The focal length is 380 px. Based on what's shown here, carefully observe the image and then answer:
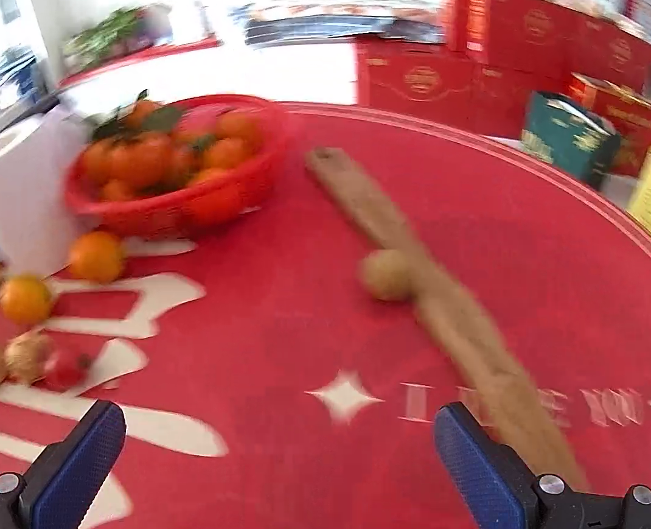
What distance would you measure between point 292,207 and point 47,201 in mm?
166

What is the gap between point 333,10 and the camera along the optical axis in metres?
1.178

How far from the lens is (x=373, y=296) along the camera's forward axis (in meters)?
0.196

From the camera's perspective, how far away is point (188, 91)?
56.17 inches

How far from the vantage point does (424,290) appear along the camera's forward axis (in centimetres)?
18.7

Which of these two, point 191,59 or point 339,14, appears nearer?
point 339,14

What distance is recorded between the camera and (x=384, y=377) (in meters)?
0.163

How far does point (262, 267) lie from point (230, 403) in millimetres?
84

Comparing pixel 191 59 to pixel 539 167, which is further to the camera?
pixel 191 59

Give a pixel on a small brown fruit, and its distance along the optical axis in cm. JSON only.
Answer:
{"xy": [386, 275], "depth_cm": 18.0}

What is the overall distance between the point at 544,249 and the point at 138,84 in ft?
5.599

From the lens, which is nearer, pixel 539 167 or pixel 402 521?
pixel 402 521

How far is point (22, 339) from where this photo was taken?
0.485ft

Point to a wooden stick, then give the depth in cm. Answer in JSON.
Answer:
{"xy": [433, 305], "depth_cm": 18.0}

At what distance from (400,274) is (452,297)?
31 millimetres

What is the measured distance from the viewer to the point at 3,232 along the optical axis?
18.1 centimetres

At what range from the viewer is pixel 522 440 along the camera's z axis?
12.9 centimetres

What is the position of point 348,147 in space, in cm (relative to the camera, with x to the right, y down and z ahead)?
(2.2, -10.0, 31.1)

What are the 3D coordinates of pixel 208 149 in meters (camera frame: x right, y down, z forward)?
(-0.077, -0.080, 0.239)
